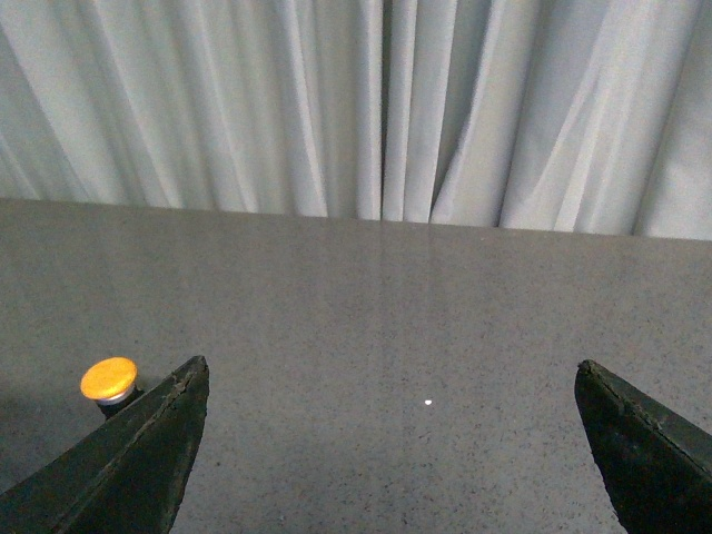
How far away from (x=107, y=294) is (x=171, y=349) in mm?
152

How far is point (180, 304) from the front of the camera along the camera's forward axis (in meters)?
0.51

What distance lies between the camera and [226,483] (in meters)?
0.32

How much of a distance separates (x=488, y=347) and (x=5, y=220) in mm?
774

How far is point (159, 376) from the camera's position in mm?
417

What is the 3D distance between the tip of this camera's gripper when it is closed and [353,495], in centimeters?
25.2

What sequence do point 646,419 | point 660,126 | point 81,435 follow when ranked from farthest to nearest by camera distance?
point 660,126 > point 81,435 > point 646,419

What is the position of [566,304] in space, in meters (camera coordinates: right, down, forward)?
(0.233, 0.035, 0.489)

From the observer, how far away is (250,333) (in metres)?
0.47

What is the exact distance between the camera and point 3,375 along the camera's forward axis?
1.382 feet

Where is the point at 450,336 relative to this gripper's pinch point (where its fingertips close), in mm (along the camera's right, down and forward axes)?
(88, 43, 351)

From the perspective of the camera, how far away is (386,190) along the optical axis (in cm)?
65.1

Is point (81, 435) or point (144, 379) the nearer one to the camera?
point (81, 435)

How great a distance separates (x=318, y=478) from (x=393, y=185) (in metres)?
0.43

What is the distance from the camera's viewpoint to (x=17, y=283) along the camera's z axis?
55.8 centimetres

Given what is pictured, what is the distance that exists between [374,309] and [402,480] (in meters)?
0.20

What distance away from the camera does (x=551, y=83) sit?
50.6 cm

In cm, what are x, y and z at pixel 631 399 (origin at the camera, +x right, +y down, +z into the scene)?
(5.1, 2.4, 8.2)

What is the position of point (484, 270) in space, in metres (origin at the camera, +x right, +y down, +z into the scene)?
(0.160, -0.002, 0.553)

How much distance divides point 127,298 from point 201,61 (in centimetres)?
33.2

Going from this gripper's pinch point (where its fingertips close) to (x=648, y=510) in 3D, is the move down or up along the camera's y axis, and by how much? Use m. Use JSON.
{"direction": "down", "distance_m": 0.019}

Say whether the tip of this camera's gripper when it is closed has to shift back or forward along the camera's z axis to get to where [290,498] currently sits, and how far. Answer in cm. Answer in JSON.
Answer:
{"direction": "forward", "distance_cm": 21.2}

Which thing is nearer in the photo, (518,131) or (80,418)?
(80,418)

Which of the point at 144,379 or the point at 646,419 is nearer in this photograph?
the point at 646,419

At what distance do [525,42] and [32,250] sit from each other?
28.00 inches

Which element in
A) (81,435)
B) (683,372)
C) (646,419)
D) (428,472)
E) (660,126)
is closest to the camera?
(646,419)

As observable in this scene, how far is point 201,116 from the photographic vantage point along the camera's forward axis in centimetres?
65.0
